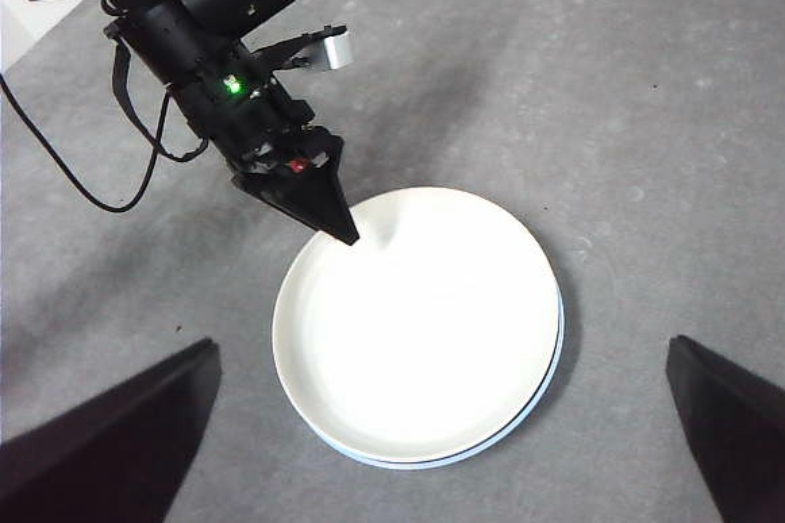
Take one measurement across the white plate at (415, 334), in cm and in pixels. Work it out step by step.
Real size ≈ 20.3 cm
Opposite edges: (290, 400), (542, 253)
Apparent size = √((542 - 290)² + (400 - 253)²) = 292 px
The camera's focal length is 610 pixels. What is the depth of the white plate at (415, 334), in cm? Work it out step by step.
Distance from the camera = focal length × real size / apparent size = 610 × 20.3 / 292 = 42.4 cm
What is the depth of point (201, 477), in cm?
42.0
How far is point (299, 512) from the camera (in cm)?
39.4
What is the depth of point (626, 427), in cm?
38.6
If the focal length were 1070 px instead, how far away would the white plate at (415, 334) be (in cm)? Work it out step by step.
Distance from the camera = focal length × real size / apparent size = 1070 × 20.3 / 292 = 74.4 cm
